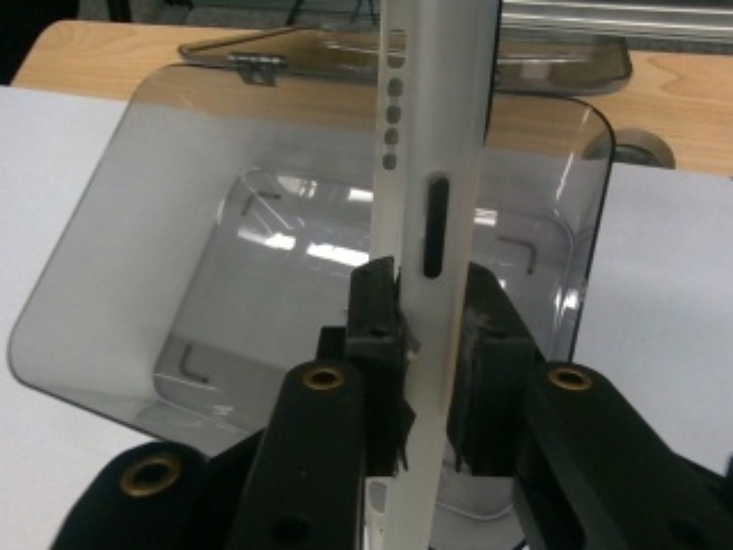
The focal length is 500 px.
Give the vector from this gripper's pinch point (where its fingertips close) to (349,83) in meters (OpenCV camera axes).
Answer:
(-0.017, -0.098, 0.125)

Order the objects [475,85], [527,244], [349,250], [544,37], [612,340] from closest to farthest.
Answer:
[475,85] < [612,340] < [527,244] < [349,250] < [544,37]

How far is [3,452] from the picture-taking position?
12.53 inches

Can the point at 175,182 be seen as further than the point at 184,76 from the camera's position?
Yes

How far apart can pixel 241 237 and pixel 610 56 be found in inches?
10.55

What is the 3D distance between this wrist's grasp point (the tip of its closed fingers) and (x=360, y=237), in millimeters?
197

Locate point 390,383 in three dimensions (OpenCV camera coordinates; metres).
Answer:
(0.004, 0.017, 0.077)

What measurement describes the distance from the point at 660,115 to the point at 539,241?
12.2 cm

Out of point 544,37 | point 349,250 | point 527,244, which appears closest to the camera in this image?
point 527,244

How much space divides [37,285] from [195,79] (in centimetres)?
12.9

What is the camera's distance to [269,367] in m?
0.292

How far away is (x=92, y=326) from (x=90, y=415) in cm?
8.8

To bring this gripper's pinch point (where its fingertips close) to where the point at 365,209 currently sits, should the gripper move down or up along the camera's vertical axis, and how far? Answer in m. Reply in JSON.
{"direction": "up", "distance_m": 0.047}

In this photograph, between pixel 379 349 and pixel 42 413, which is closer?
pixel 379 349

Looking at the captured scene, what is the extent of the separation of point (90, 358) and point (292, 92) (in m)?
0.174

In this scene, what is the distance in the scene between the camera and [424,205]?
7.2 cm

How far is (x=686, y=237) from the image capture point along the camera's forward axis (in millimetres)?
259

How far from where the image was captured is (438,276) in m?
0.077

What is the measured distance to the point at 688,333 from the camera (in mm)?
244

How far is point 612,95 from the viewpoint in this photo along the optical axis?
1.046ft

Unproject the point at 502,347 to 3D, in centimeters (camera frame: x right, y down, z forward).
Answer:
(2.1, 1.1, 7.5)

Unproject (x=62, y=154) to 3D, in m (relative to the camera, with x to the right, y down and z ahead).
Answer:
(-0.245, -0.097, 0.400)

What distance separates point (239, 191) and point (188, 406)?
14.4 cm

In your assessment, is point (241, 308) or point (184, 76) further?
point (241, 308)

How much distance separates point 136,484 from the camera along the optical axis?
0.057 m

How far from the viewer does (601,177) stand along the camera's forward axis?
185 mm

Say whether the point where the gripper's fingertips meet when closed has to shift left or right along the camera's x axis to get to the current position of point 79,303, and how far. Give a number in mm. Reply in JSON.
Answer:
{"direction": "left", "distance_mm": 153}
